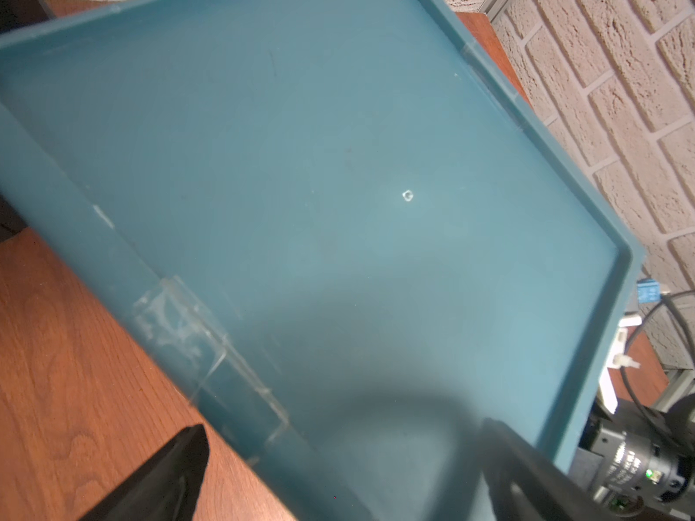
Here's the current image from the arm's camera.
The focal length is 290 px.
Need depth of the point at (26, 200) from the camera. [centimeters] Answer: 7.2 centimeters
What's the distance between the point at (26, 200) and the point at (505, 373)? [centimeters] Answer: 15.1 centimeters
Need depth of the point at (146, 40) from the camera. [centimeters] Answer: 9.5 centimeters
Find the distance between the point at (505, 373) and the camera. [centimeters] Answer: 10.6 centimeters
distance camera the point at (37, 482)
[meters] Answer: 0.211 meters
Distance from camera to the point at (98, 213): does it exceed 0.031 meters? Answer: yep
